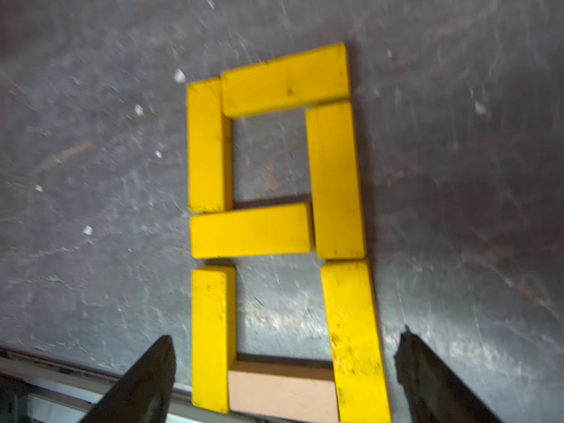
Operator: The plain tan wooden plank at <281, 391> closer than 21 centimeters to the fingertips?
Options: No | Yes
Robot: Yes
